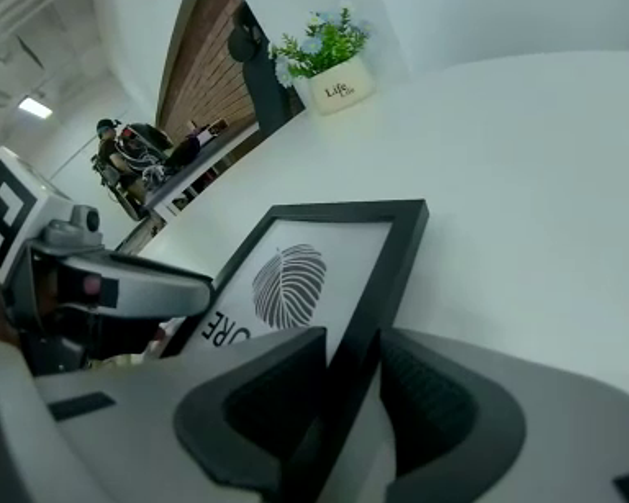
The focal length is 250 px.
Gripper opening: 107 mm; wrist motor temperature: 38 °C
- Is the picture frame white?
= No, the frame is black.
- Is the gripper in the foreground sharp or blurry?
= Somewhat blurry
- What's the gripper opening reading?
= The gripper opening reads 107 mm.
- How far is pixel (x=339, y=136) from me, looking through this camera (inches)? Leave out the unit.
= 12.4
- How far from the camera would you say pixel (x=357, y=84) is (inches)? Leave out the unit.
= 14.6
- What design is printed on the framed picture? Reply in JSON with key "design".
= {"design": "leaf"}
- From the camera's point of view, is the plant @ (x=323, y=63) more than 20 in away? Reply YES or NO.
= NO
